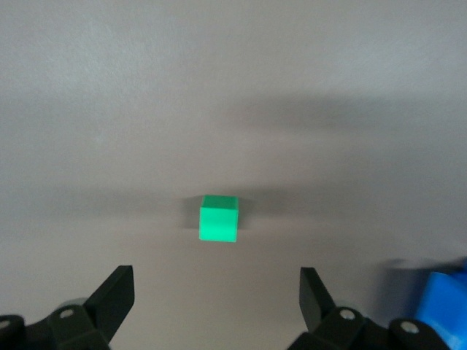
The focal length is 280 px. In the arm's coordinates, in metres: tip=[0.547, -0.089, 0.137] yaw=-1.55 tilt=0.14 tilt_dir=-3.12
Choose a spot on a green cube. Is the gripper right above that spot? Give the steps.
Green cube: pixel (220, 209)
Where the gripper would land: (224, 223)
Gap right in the picture ~ -0.004 m
Gap up in the picture ~ 0.012 m
Picture right, in the arm's axes = (cos(yaw), sin(yaw)) = (cos(-1.55), sin(-1.55)) = (0.021, -1.000)
Picture up, in the arm's axes = (-sin(yaw), cos(yaw)) = (1.000, 0.021)
Move = gap right * picture right + gap up * picture up = -0.004 * (0.021, -1.000) + 0.012 * (1.000, 0.021) = (0.012, 0.004) m
Goal = tip + move = (0.547, -0.089) + (0.012, 0.004) = (0.559, -0.085) m
Length of the move = sqrt(0.012**2 + 0.004**2) = 0.013 m
Lined up (within 0.02 m)? 0.013 < 0.02, so yes
